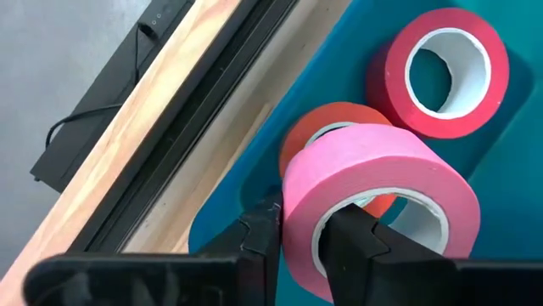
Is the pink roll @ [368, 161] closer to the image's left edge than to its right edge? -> no
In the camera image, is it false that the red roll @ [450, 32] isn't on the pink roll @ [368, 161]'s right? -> yes
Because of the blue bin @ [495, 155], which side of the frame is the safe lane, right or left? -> left
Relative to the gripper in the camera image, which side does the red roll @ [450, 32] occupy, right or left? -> right
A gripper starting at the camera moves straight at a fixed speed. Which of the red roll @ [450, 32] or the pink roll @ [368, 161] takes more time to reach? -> the red roll
